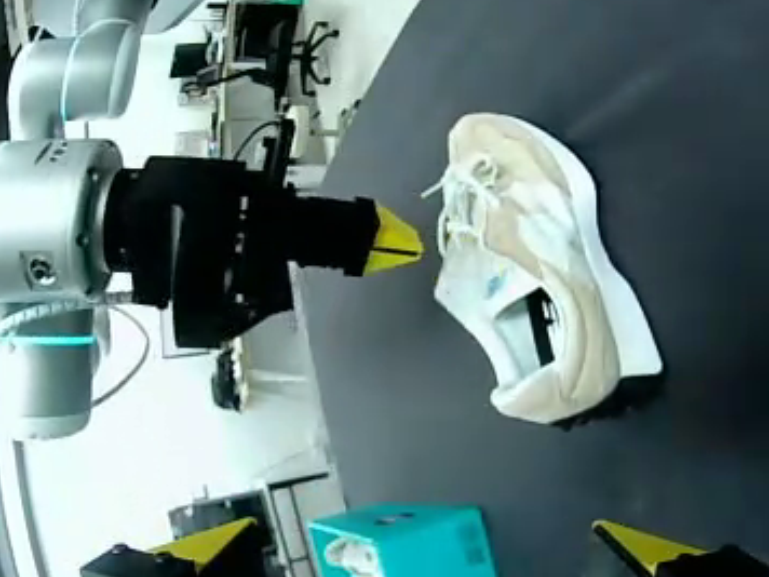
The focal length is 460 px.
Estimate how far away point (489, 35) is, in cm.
39.9
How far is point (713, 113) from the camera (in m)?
0.227
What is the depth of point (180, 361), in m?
2.987
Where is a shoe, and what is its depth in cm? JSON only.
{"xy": [549, 290], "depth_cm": 28.5}
